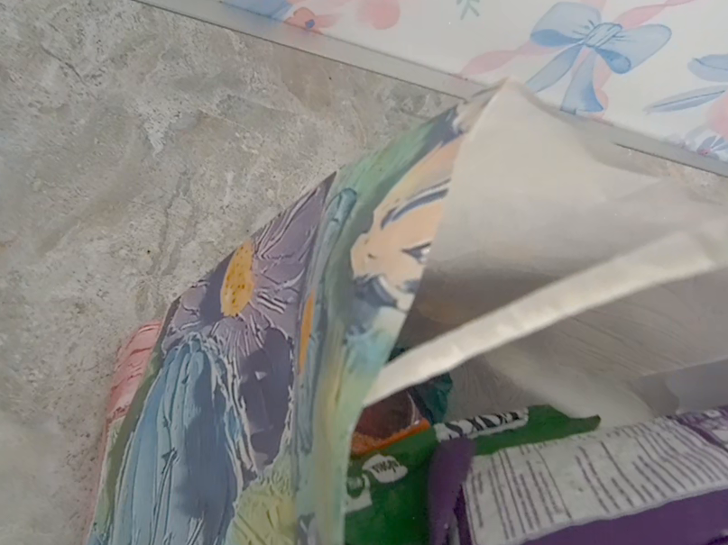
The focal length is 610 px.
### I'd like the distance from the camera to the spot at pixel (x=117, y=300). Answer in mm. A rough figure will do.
334

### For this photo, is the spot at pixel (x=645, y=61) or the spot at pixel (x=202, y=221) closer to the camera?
spot at pixel (x=202, y=221)

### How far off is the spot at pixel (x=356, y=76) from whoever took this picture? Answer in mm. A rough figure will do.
489

